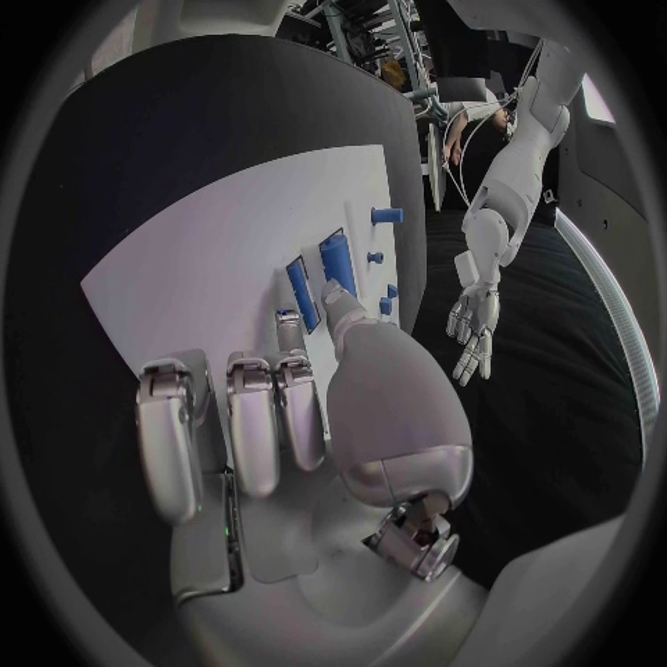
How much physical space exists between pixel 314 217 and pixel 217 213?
3.67 inches

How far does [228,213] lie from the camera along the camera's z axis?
0.10m

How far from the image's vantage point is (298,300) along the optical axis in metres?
0.16

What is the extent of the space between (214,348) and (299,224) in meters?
0.11

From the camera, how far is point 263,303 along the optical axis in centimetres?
14.0

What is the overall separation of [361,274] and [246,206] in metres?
0.17

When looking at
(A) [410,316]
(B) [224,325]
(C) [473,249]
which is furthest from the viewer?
(A) [410,316]

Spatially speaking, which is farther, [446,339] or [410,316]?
[446,339]

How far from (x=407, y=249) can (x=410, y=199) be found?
0.379ft

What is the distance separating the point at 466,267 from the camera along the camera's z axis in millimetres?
254

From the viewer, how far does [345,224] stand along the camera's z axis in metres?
0.20

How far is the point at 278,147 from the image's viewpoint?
124 millimetres

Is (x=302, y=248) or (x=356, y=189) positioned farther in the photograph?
(x=356, y=189)

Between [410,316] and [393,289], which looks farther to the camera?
[410,316]

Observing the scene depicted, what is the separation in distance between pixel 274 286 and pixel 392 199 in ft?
1.01

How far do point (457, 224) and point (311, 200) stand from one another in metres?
2.33

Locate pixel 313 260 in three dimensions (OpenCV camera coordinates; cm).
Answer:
(-1.4, -5.5, 17.0)

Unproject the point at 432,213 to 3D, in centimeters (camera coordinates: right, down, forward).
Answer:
(135.2, -125.0, 201.9)

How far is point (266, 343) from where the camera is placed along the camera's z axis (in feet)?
0.48

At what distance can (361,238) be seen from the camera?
0.770 feet

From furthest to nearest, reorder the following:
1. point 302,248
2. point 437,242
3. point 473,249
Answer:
point 437,242
point 473,249
point 302,248

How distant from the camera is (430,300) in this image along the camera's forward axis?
113.0 centimetres

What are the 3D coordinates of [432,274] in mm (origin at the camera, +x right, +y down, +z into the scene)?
(807, -366, 1290)
